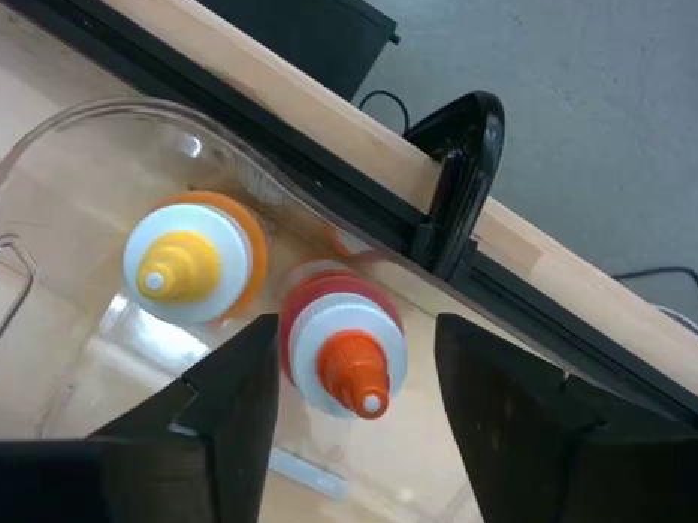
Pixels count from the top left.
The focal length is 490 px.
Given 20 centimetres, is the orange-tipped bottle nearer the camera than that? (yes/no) Yes.
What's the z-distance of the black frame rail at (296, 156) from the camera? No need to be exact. 19 centimetres.
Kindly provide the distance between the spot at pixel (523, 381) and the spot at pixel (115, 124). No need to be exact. 18 centimetres.
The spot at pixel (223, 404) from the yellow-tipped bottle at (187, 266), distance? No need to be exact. 4 centimetres.
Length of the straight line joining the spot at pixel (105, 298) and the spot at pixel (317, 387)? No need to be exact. 13 centimetres.
